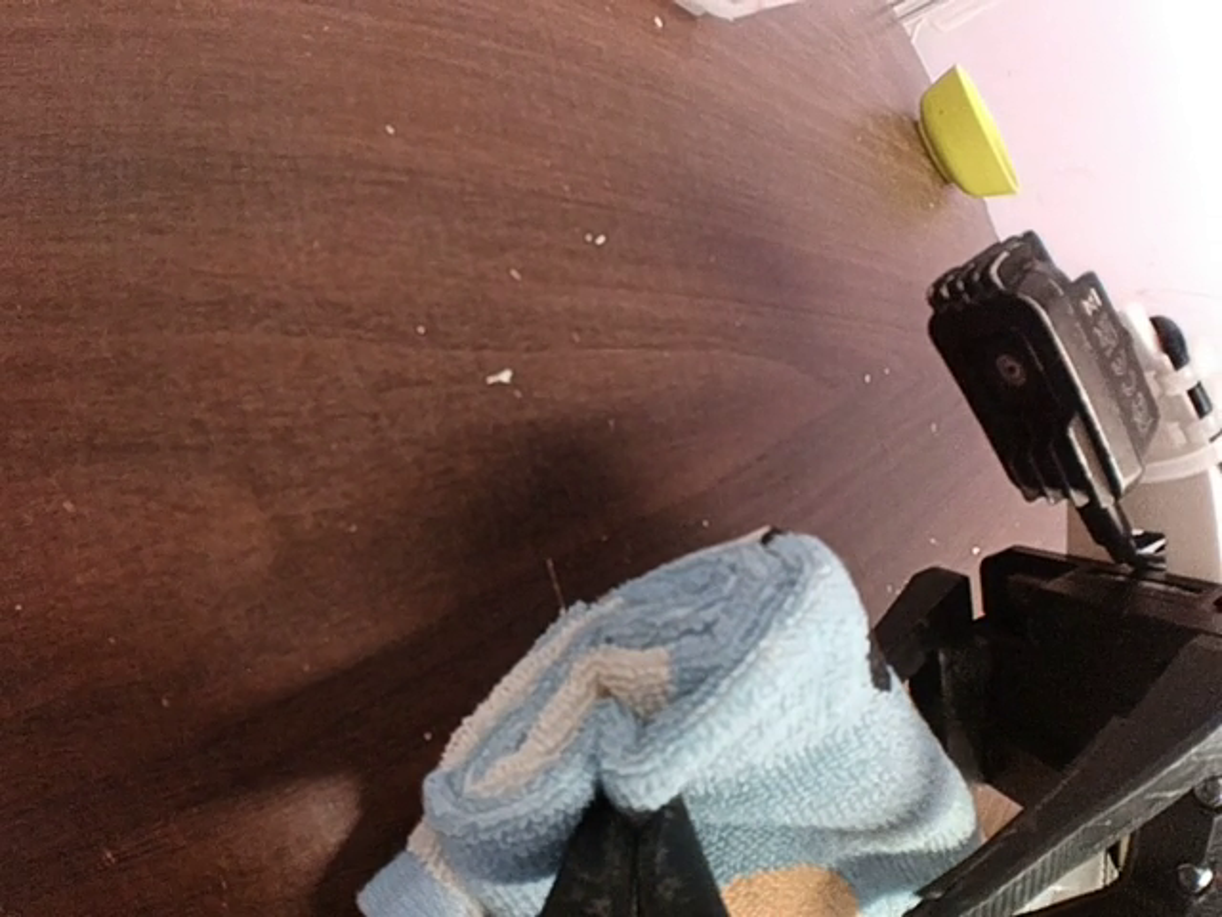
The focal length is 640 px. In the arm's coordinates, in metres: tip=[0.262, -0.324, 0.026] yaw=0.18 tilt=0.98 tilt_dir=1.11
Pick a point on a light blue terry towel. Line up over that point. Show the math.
Light blue terry towel: pixel (722, 682)
Spot straight below the gripper: (633, 810)
Offset right in the picture ≈ -0.008 m (as if seen from straight overhead; perspective puts the point's pixel right of the landing spot)
Offset up in the picture ≈ 0.022 m
Picture right, in the arm's axes = (cos(yaw), sin(yaw)) = (cos(0.18), sin(0.18)) = (0.984, 0.179)
Picture up, in the arm's axes = (-sin(yaw), cos(yaw)) = (-0.179, 0.984)
Move = offset right × picture right + offset up × picture up = -0.008 × (0.984, 0.179) + 0.022 × (-0.179, 0.984) = (-0.012, 0.020) m
Goal = tip + move = (0.262, -0.324) + (-0.012, 0.020) = (0.250, -0.304) m
Distance to move = √((-0.012)² + 0.020²) = 0.023 m
Lined up already (within 0.02 m)? 0.023 ≥ 0.02, so no
